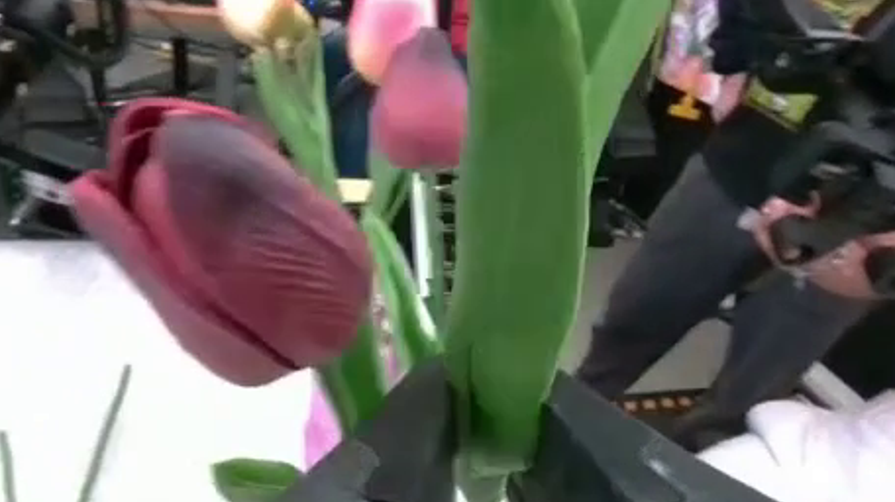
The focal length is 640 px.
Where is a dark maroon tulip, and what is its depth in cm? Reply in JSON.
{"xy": [422, 95], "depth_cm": 18.5}
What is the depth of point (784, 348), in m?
1.144
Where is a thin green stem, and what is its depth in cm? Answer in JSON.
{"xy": [126, 377], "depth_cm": 49.4}
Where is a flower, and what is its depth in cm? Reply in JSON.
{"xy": [238, 250], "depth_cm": 7.8}
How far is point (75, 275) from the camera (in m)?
0.598
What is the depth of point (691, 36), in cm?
239.5
